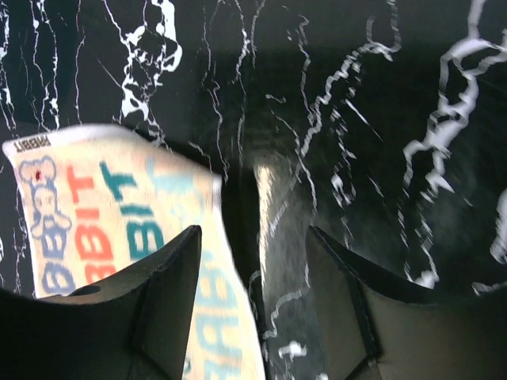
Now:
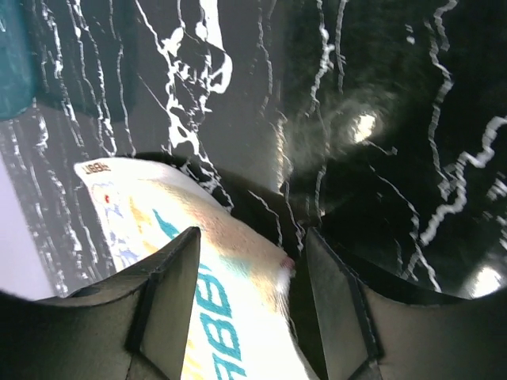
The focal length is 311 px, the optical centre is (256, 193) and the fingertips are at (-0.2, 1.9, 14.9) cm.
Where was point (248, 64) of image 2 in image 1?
[194, 51]
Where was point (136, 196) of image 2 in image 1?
[78, 163]
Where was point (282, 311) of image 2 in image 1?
[216, 205]
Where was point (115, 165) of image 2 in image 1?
[56, 137]
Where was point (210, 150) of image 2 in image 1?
[158, 115]
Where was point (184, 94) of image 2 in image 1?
[140, 73]
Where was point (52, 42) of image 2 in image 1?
[1, 31]
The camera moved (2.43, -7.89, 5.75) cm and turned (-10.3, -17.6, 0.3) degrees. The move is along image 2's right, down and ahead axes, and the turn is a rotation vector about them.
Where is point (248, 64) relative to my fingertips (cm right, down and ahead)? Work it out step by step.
Same point in image 1: (194, 51)
Lens distortion: small
Corrected for the turn = (194, 51) rotated by (10.3, 17.6, -0.3) degrees = (288, -21)
Parallax in y = -21 - 64 = -85 px
Pixels from centre = -21 - 193 = -214 px
Depth = (focal length · move down - pixels from centre · move ahead) / parallax = (311 · (-7.89) - (-214) · 5.75) / (-85) = (-2453.79 - (-1230.5)) / (-85) = -1223.29 / (-85) = 14.4 cm
Right of the camera = (x - centre x) · depth / focal length = (248 - 256) · 14.4 / 311 = -0.4 cm
Down from the camera = (y - centre y) · depth / focal length = (64 - 193) · 14.4 / 311 = -6.0 cm
From the fingertips = (right, down, depth) - fingertips = (-0.4, -6.0, 14.4) - (-0.2, 1.9, 14.9) = (-0.2, -7.9, -0.5) cm
Between the fingers? no
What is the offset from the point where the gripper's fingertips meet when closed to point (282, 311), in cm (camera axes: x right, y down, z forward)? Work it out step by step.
Same point in image 1: (216, 205)
Lens distortion: small
Corrected for the turn = (216, 205) rotated by (10.3, 17.6, -0.3) degrees = (313, 148)
Parallax in y = 148 - 311 = -163 px
Pixels from centre = 148 - 193 = -45 px
Depth = (focal length · move down - pixels from centre · move ahead) / parallax = (311 · (-7.89) - (-45) · 5.75) / (-163) = (-2453.79 - (-258.75)) / (-163) = -2195.04 / (-163) = 13.5 cm
Right of the camera = (x - centre x) · depth / focal length = (282 - 256) · 13.5 / 311 = 1.1 cm
Down from the camera = (y - centre y) · depth / focal length = (311 - 193) · 13.5 / 311 = 5.1 cm
From the fingertips = (right, down, depth) - fingertips = (1.1, 5.1, 13.5) - (-0.2, 1.9, 14.9) = (1.3, 3.2, -1.4) cm
Between the fingers? maybe
